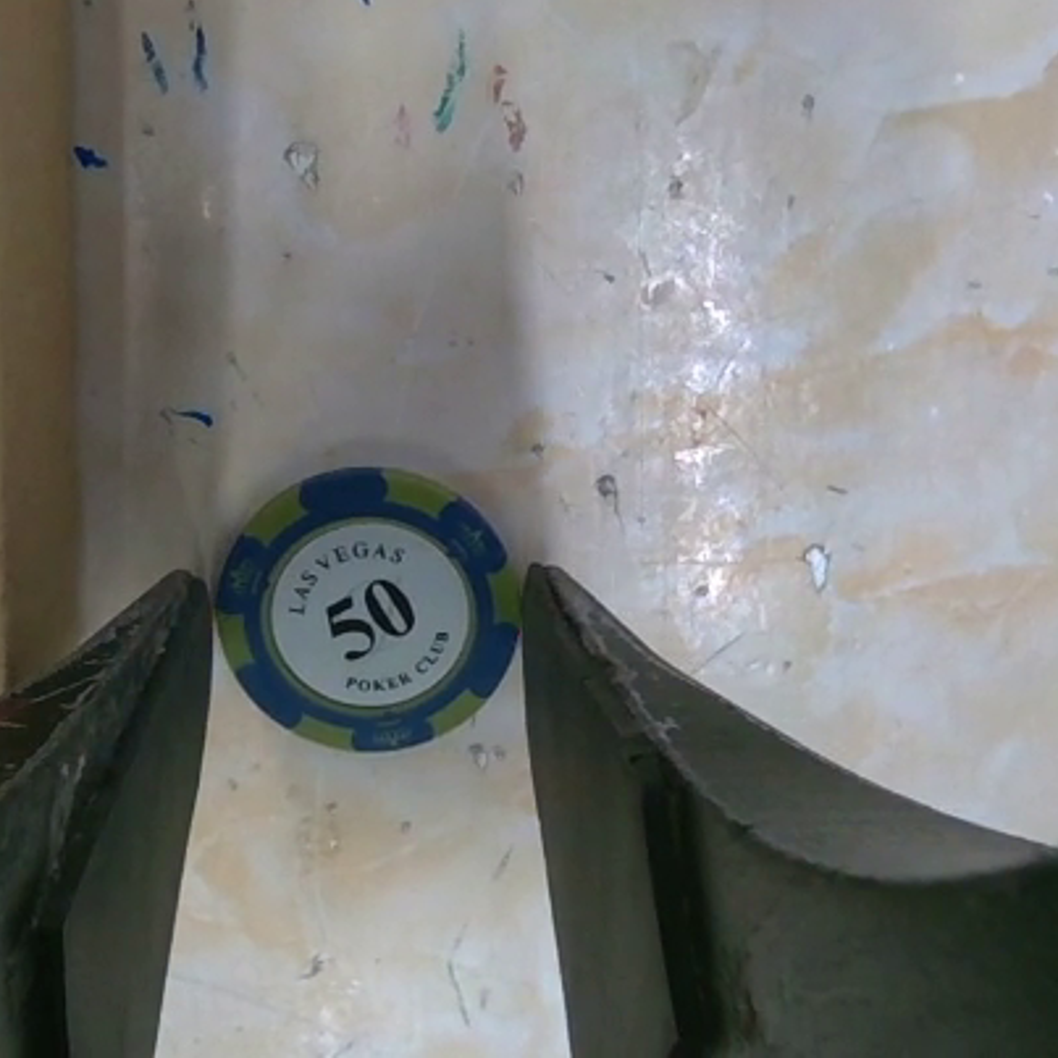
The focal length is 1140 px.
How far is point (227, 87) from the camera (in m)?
0.135
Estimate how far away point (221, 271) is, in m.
0.140
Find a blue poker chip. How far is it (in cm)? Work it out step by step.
Pixel: (368, 578)
Endpoints: (367, 468), (367, 749)
Size in the image = 749 − 468 = 281 px
Actual size ≈ 3.8 cm
Distance = focal length × actual size ÷ size in the image = 1140 × 3.8 ÷ 281 = 15.4 cm
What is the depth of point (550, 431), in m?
0.146
